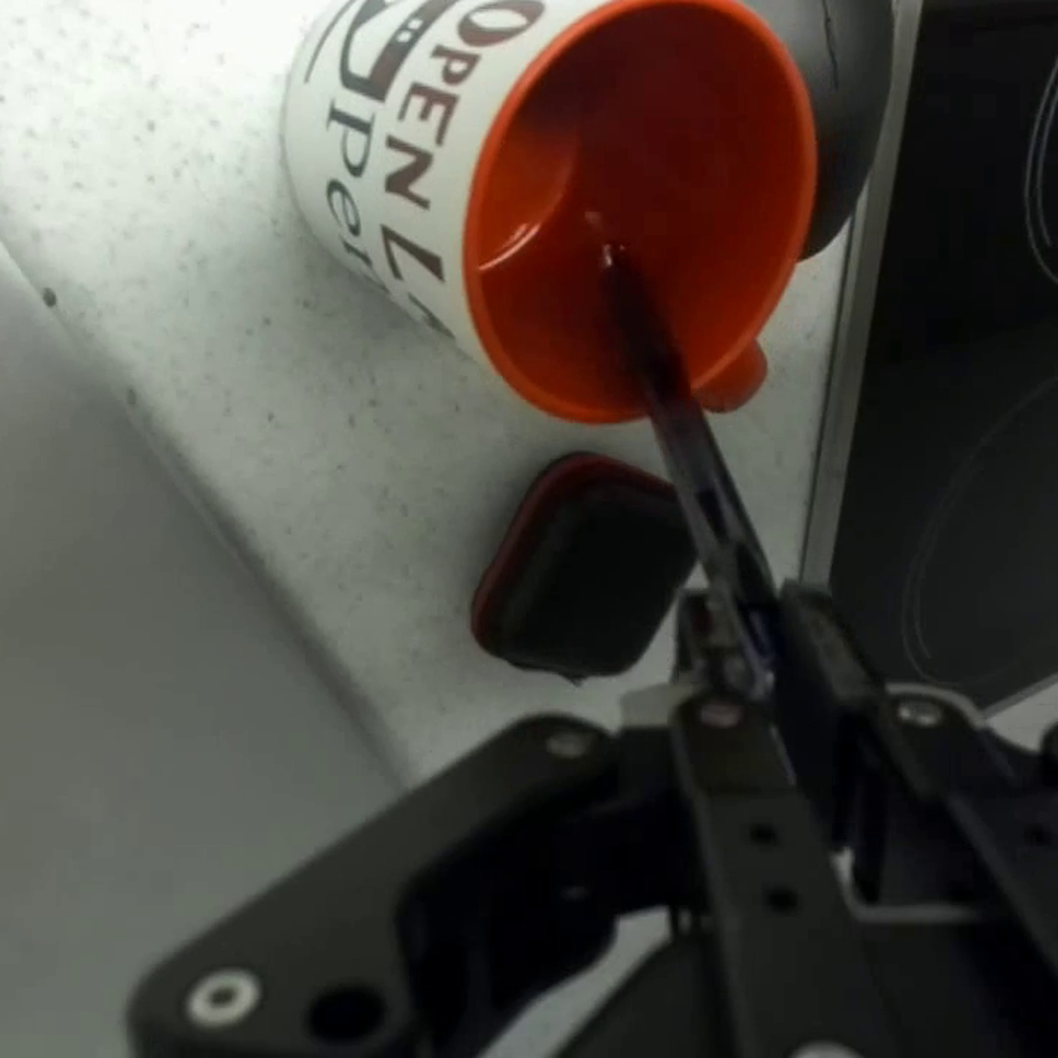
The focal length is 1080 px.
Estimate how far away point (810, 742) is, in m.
0.151
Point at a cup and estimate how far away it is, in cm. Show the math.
Position in the image: (579, 156)
Edge pixels: (303, 211), (810, 211)
Apparent size = 810 − 303 = 507 px
True size ≈ 11.6 cm
Distance = focal length × true size / apparent size = 1080 × 11.6 / 507 = 24.7 cm
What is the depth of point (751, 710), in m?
0.129
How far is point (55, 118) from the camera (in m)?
0.231
